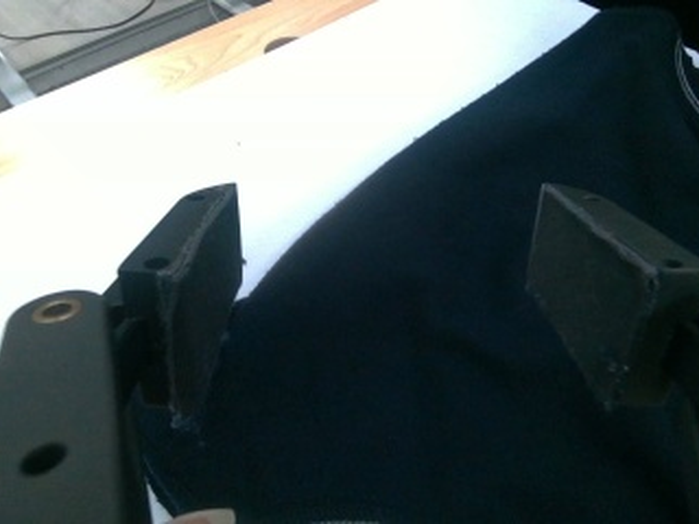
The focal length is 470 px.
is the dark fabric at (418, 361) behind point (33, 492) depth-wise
Yes.
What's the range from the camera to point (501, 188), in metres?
0.285 m.
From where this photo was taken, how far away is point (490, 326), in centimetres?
23.0 cm.
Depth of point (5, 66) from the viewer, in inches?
54.7 in.
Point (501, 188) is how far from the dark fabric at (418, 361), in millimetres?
127 mm.
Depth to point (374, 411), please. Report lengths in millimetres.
207 mm.
